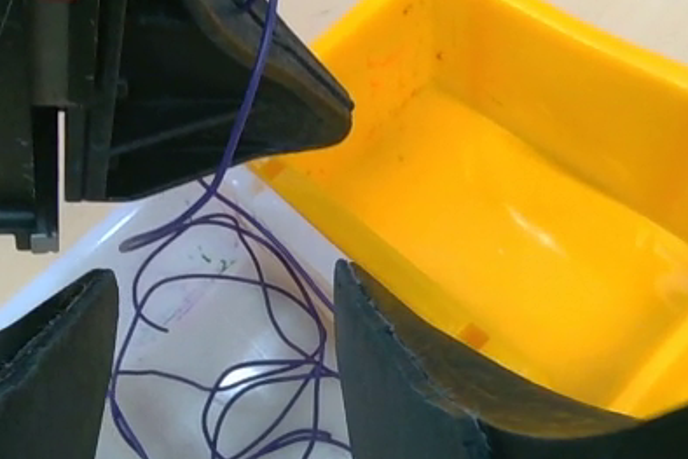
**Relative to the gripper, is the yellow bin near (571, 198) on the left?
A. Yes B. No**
B

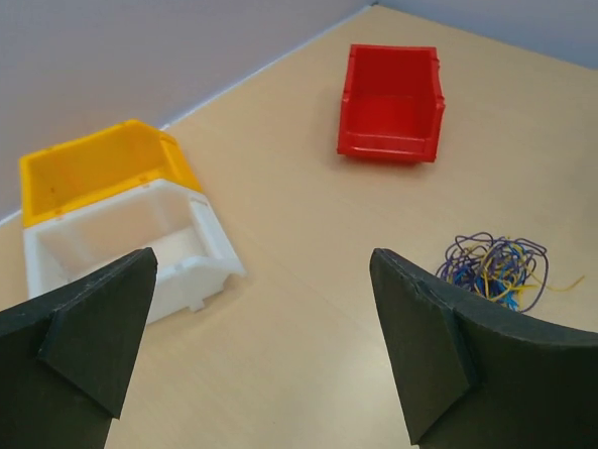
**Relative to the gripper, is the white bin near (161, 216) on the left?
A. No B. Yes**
B

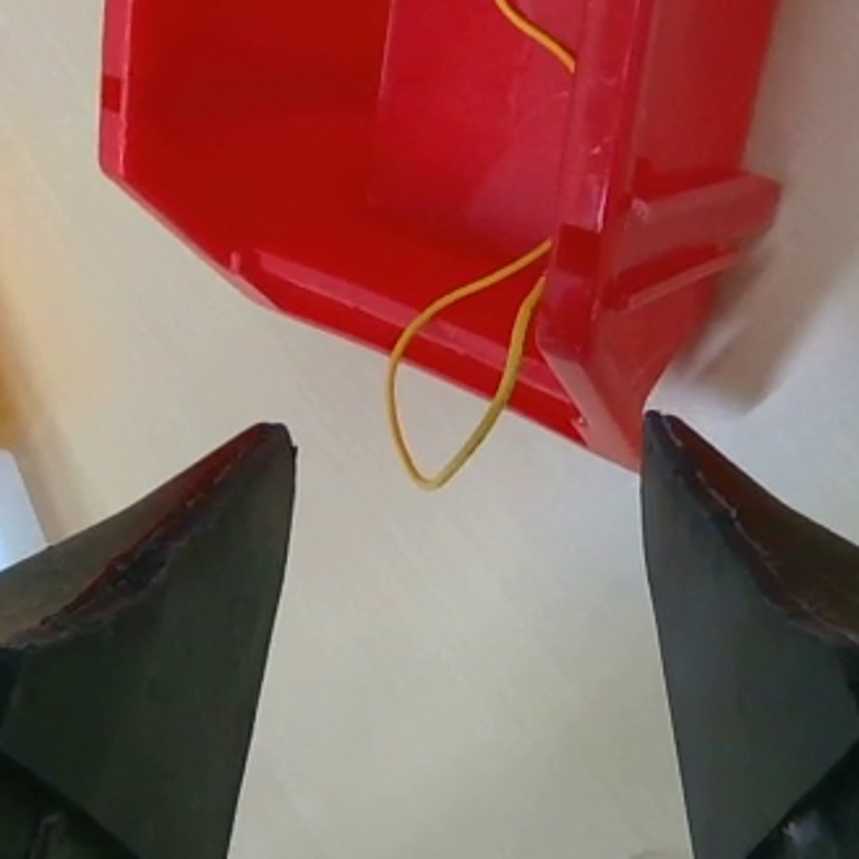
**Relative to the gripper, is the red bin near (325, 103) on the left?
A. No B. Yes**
B

